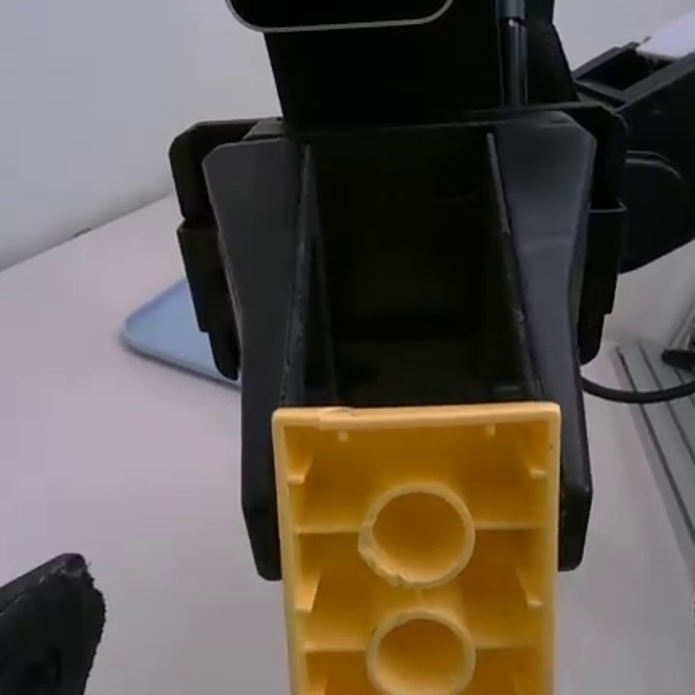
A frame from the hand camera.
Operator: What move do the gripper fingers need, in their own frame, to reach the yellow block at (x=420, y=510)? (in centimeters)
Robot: 0.3 cm right, 2.5 cm up and 1.2 cm back
